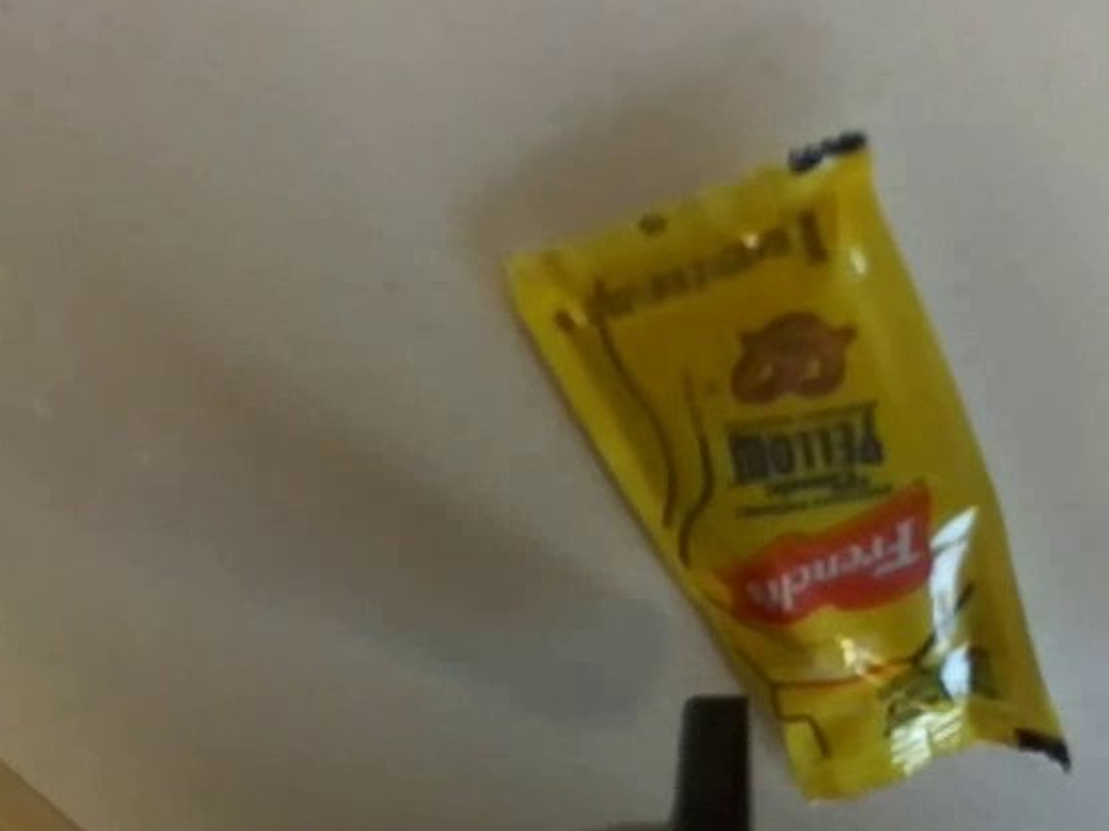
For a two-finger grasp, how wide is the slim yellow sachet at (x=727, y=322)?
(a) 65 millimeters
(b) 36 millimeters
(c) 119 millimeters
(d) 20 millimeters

(b) 36 millimeters

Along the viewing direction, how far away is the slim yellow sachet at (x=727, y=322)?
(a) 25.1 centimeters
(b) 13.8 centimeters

(b) 13.8 centimeters

